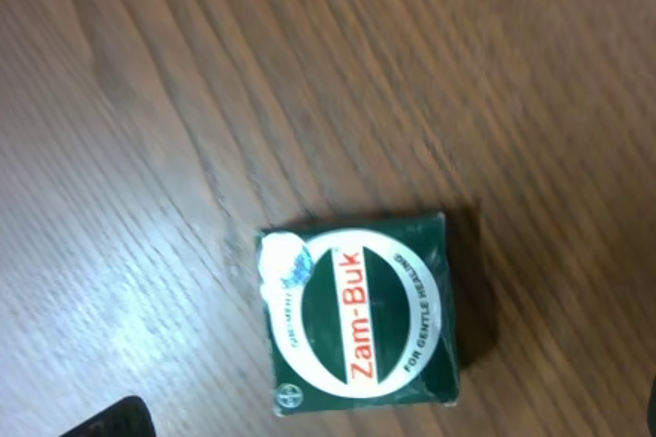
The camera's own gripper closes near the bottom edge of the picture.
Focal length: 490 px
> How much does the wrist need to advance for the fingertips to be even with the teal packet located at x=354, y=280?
64 mm or so.
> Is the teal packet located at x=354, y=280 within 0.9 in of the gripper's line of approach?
yes
